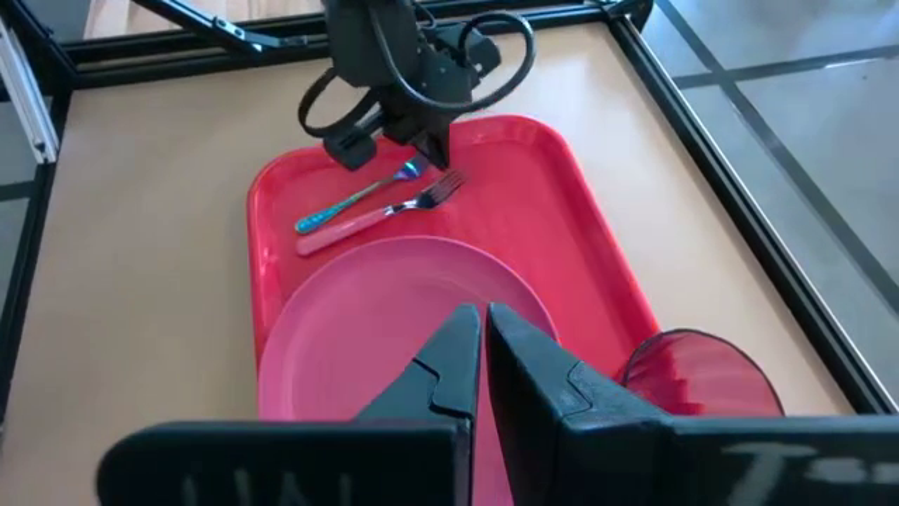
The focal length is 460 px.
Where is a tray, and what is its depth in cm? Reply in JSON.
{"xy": [523, 211], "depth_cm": 50.0}
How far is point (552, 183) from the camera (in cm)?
51.9
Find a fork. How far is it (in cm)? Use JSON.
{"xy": [436, 194], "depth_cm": 49.8}
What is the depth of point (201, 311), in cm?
43.7
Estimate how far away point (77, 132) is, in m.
0.542
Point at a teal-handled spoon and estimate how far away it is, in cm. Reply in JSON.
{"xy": [413, 167], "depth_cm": 51.5}
